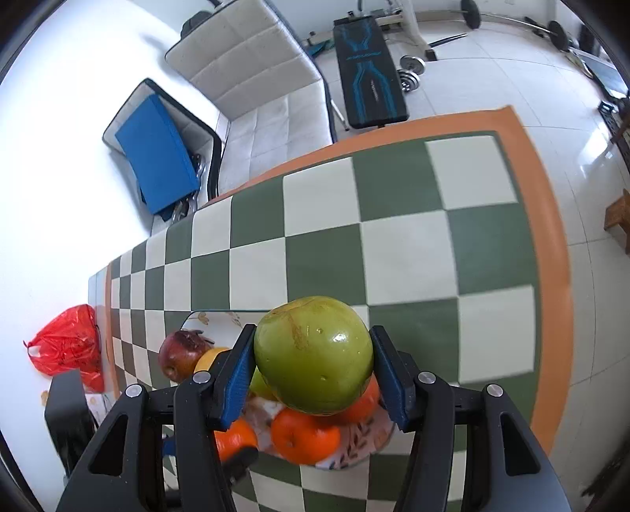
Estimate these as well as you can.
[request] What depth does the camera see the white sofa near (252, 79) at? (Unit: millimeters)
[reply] Roughly 624 millimeters
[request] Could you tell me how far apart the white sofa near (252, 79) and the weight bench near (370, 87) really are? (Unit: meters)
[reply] Roughly 0.581 meters
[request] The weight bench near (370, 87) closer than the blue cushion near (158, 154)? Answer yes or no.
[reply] No
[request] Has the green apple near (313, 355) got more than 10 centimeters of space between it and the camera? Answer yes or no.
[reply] No
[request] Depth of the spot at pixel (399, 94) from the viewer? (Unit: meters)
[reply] Roughly 0.836 meters
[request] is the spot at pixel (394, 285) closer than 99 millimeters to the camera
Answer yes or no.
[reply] No
